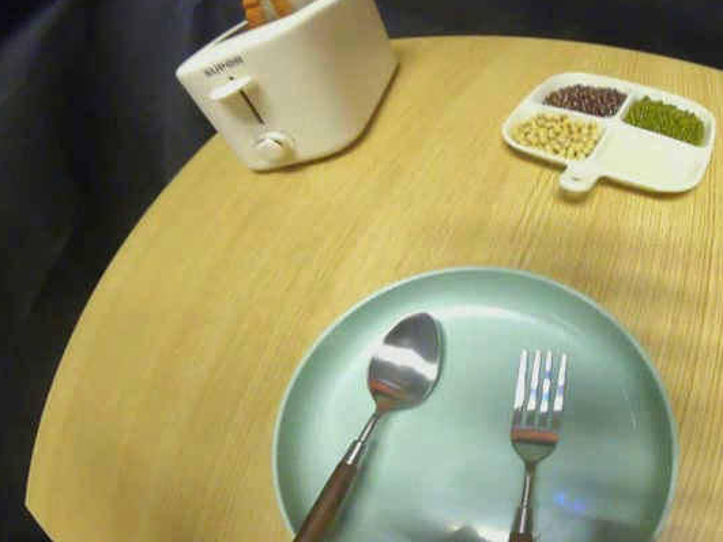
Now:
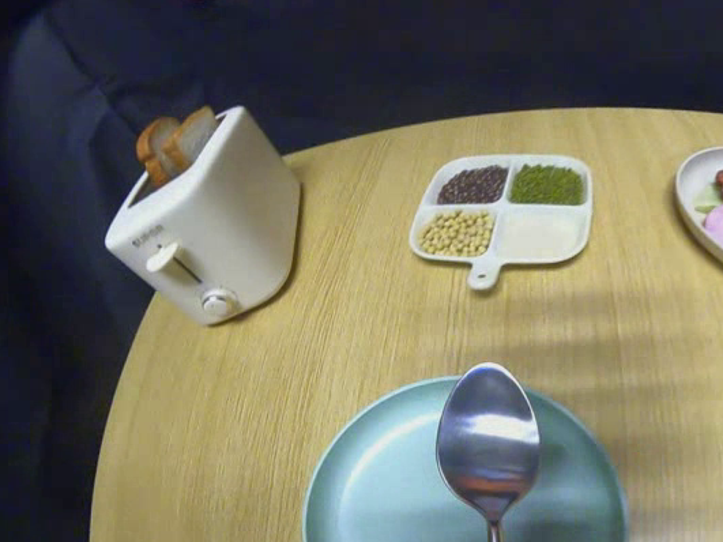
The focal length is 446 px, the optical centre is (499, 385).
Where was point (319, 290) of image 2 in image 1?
[386, 157]
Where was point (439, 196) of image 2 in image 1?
[545, 99]
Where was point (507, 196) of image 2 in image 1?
[621, 117]
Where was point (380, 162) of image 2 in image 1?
[495, 59]
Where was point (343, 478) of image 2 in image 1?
[348, 356]
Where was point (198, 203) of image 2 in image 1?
[287, 45]
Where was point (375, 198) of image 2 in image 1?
[473, 89]
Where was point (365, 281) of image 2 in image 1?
[443, 160]
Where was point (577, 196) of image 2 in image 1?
[697, 139]
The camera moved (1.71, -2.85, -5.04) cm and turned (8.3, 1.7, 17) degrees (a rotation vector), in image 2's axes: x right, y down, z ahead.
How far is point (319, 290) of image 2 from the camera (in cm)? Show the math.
In image 1: (386, 157)
Lens distortion: too large to triangulate
Depth by eye ≈ 40.6 cm
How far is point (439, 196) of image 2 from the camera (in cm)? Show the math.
In image 1: (545, 99)
Lens distortion: too large to triangulate
Depth by eye ≈ 42.3 cm
